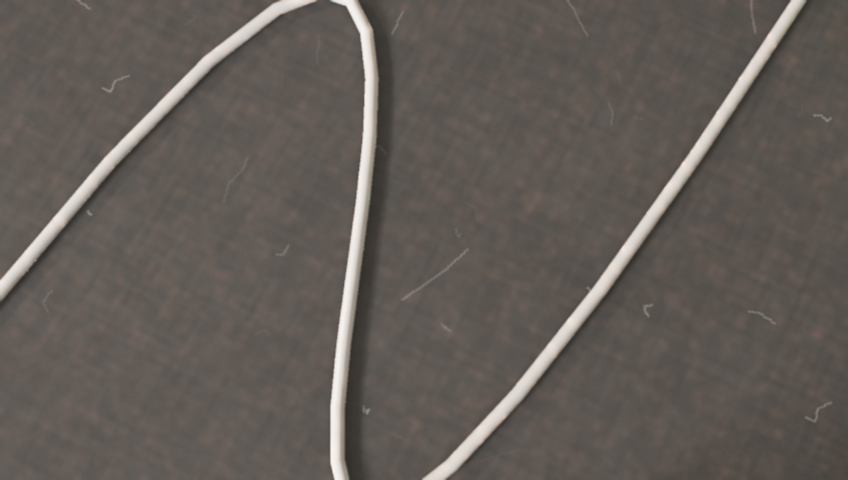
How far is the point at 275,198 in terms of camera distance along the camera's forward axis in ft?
1.517

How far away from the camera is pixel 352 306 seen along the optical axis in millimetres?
445

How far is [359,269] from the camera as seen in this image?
17.74 inches

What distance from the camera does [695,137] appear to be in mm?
473

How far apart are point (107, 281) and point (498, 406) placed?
0.434 ft

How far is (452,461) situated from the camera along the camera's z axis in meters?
0.428

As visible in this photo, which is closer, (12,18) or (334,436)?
(334,436)

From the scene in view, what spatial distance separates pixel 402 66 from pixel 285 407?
0.412 ft

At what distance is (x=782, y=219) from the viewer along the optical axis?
0.463 meters

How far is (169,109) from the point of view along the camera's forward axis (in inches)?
18.52

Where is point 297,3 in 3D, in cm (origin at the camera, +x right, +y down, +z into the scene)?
(-4.4, -8.2, 48.4)

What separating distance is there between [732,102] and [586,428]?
0.124 m

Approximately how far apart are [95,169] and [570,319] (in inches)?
6.44

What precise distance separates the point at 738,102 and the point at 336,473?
0.606 feet

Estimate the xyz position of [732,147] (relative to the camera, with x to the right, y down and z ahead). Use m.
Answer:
(0.104, -0.031, 0.472)

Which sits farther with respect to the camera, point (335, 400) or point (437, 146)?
point (437, 146)

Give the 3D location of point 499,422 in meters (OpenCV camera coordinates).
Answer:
(0.023, 0.057, 0.434)

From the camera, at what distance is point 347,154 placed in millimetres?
468

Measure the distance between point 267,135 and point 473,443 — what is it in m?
0.126

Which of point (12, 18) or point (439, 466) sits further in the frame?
point (12, 18)

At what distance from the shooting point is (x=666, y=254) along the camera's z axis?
458 mm
